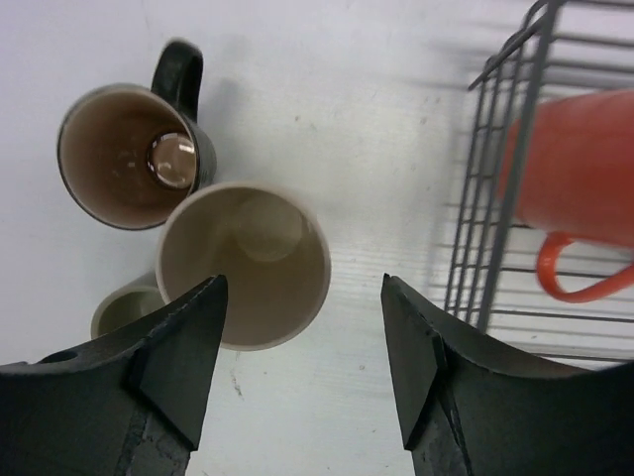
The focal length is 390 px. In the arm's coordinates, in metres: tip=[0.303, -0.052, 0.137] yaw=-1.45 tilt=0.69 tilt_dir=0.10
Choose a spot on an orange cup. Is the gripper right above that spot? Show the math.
Orange cup: pixel (578, 183)
Spot straight below the gripper: (305, 255)
Gap right in the picture ≈ 0.129 m
Gap up in the picture ≈ 0.047 m
Picture right, in the arm's axes = (cos(yaw), sin(yaw)) = (cos(-1.45), sin(-1.45)) = (0.121, -0.993)
Picture up, in the arm's axes = (-sin(yaw), cos(yaw)) = (0.993, 0.121)
Move = gap right × picture right + gap up × picture up = 0.129 × (0.121, -0.993) + 0.047 × (0.993, 0.121) = (0.062, -0.122) m
Target = tip + move = (0.303, -0.052) + (0.062, -0.122) = (0.365, -0.174) m
Length of the move = √(0.062² + (-0.122)²) = 0.137 m
Lined up (within 0.02 m)? 0.137 ≥ 0.02, so no
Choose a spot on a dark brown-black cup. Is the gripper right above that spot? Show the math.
Dark brown-black cup: pixel (135, 154)
Spot straight below the gripper: (305, 255)
Gap right in the picture ≈ -0.105 m
Gap up in the picture ≈ 0.063 m
Picture right, in the arm's axes = (cos(yaw), sin(yaw)) = (cos(-1.45), sin(-1.45)) = (0.121, -0.993)
Picture up, in the arm's axes = (-sin(yaw), cos(yaw)) = (0.993, 0.121)
Move = gap right × picture right + gap up × picture up = -0.105 × (0.121, -0.993) + 0.063 × (0.993, 0.121) = (0.050, 0.112) m
Target = tip + move = (0.303, -0.052) + (0.050, 0.112) = (0.353, 0.060) m
Length of the move = √(0.050² + 0.112²) = 0.123 m
Lined up (within 0.02 m)? 0.123 ≥ 0.02, so no
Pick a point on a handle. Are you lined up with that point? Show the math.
Handle: pixel (176, 78)
Spot straight below the gripper: (305, 255)
Gap right in the picture ≈ -0.063 m
Gap up in the picture ≈ 0.096 m
Picture right, in the arm's axes = (cos(yaw), sin(yaw)) = (cos(-1.45), sin(-1.45)) = (0.121, -0.993)
Picture up, in the arm's axes = (-sin(yaw), cos(yaw)) = (0.993, 0.121)
Move = gap right × picture right + gap up × picture up = -0.063 × (0.121, -0.993) + 0.096 × (0.993, 0.121) = (0.088, 0.074) m
Target = tip + move = (0.303, -0.052) + (0.088, 0.074) = (0.391, 0.022) m
Length of the move = √(0.088² + 0.074²) = 0.115 m
Lined up (within 0.02 m)? 0.115 ≥ 0.02, so no
